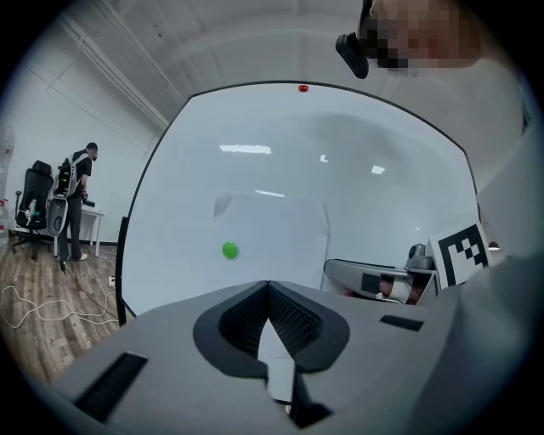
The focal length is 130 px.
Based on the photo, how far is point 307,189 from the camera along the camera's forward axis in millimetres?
223

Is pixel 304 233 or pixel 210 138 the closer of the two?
pixel 304 233

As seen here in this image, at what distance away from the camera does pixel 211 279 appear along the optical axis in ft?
0.721

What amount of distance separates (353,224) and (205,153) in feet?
1.189

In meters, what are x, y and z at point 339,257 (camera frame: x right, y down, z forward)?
(0.113, 0.067, 0.193)

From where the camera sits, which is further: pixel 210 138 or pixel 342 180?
pixel 210 138

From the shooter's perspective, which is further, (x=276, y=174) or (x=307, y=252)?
(x=276, y=174)

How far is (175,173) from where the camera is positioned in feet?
0.948

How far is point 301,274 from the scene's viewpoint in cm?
19.6

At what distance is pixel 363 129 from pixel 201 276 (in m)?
0.483

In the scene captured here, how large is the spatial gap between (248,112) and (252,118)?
0.112 ft

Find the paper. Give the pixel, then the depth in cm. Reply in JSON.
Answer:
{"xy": [272, 230], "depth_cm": 21.8}

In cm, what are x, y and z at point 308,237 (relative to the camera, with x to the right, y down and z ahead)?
(6.1, 3.3, 20.6)

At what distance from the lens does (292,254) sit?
0.673ft

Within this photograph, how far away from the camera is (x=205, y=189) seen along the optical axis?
25.9 centimetres

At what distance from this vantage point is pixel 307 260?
20.0 centimetres

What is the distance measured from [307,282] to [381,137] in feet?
1.183

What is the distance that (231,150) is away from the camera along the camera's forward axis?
268 mm
